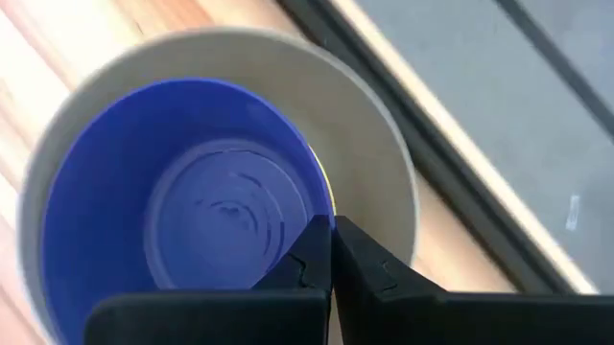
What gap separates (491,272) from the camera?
7.50 inches

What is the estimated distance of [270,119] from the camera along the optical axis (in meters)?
0.122

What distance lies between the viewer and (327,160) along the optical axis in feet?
0.586

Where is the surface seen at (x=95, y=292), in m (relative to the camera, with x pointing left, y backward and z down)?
(0.084, -0.124, 0.048)

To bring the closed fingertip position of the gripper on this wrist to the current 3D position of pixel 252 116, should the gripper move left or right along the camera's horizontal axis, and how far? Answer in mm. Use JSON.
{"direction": "left", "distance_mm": 31}

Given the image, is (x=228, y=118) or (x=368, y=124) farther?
(x=368, y=124)

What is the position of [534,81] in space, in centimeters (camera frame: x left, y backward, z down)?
(-68.8, -91.9, -27.7)

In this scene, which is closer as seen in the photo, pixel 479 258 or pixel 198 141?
pixel 198 141

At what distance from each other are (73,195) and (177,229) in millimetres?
43

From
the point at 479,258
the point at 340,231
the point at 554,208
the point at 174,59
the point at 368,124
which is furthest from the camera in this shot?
the point at 554,208

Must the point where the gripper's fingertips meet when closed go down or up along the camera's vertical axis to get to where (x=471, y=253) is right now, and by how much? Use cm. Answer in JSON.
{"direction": "down", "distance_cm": 3.0}

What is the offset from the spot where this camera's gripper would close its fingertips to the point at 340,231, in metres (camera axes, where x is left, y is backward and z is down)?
(0.000, 0.020, -0.002)

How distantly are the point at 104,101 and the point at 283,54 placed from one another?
8.2 centimetres

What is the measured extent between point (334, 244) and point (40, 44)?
0.214 m

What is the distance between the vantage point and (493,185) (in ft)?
0.629

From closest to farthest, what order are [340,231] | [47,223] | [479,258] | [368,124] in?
[340,231] → [47,223] → [368,124] → [479,258]

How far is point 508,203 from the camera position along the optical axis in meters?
0.192

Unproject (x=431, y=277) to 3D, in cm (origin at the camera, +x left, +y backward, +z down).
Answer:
(-7.7, -18.8, 6.3)

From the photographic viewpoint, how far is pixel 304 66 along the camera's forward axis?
152 millimetres

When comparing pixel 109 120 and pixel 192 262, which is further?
pixel 192 262

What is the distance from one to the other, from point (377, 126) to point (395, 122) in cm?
3.3

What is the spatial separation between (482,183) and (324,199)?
0.428 feet

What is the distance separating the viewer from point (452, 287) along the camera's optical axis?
7.42 inches

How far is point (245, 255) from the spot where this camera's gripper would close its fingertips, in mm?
52

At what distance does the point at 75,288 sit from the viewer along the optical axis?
11.9 centimetres

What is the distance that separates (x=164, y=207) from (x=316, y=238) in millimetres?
89

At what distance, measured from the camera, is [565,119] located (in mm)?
914
